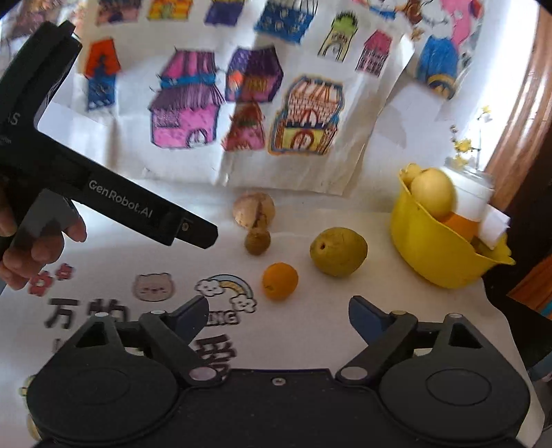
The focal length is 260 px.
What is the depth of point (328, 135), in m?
0.295
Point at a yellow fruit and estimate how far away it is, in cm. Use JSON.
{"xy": [432, 189], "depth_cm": 24.4}
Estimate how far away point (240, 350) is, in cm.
19.2
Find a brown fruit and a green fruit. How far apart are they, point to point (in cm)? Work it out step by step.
Brown fruit: at (257, 240), depth ~ 26.7 cm
Green fruit: at (338, 251), depth ~ 25.0 cm
Offset in the image plane ~ 8.1 cm
Depth offset = 26.7 - 25.0 = 1.7 cm
Distance = sqrt(offset in the image plane**2 + depth offset**2) = sqrt(8.1**2 + 1.7**2) = 8.3 cm
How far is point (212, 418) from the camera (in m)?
0.042
